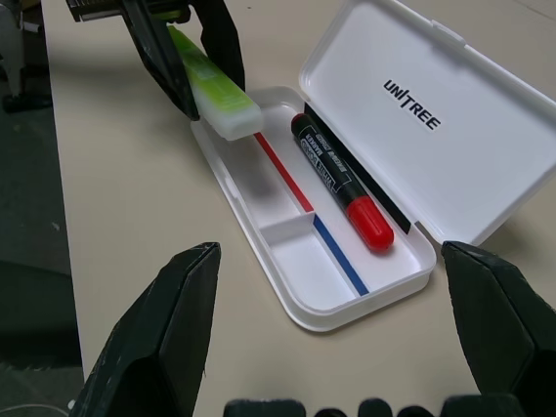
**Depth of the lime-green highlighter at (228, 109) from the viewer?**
The lime-green highlighter at (228, 109) sits about 0.199 meters away.

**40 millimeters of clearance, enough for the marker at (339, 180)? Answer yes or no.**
Yes.

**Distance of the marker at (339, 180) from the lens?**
0.236 meters.

